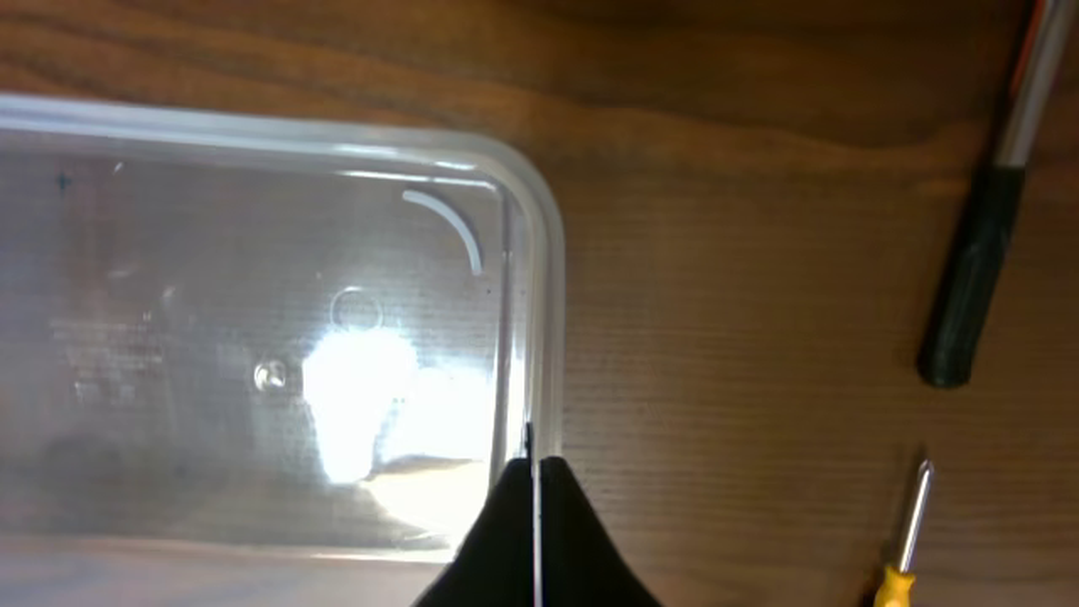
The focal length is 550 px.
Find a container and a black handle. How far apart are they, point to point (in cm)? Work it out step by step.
Container: at (282, 280), depth ≈ 20.0 cm
Black handle: at (965, 295), depth ≈ 19.8 cm
Offset in the image plane ≈ 25.0 cm
Depth offset = 20.0 - 19.8 = 0.2 cm
Straight-line distance = √(offset in the image plane² + depth offset²) = √(25.0² + 0.2²) = 25.0 cm
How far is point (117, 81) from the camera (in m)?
0.18
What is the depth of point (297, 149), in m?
0.19
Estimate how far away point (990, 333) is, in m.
0.21
